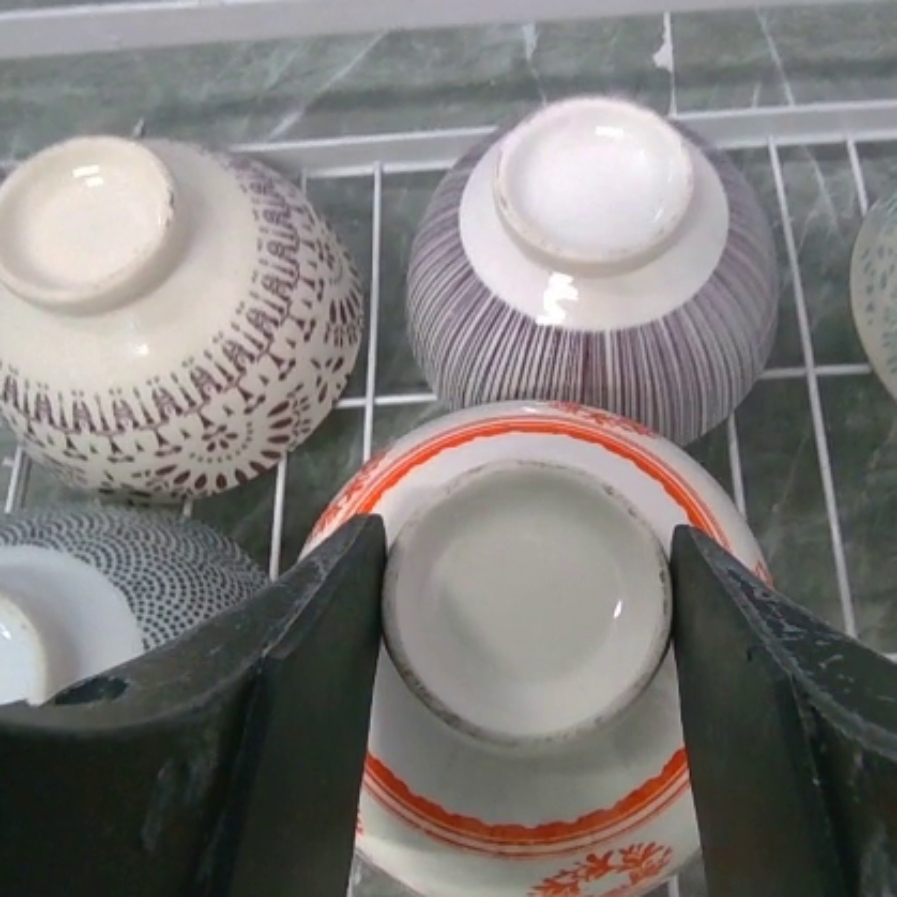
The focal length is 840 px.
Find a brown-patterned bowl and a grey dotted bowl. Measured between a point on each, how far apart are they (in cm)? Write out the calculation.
Brown-patterned bowl: at (594, 264), depth ~ 20.0 cm
Grey dotted bowl: at (174, 568), depth ~ 19.9 cm
Offset across the image ~ 12.4 cm
Depth offset = 20.0 - 19.9 = 0.1 cm
Total distance = sqrt(offset across the image**2 + depth offset**2) = sqrt(12.4**2 + 0.1**2) = 12.4 cm
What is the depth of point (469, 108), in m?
0.345
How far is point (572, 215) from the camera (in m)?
0.203
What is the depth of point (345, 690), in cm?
11.4
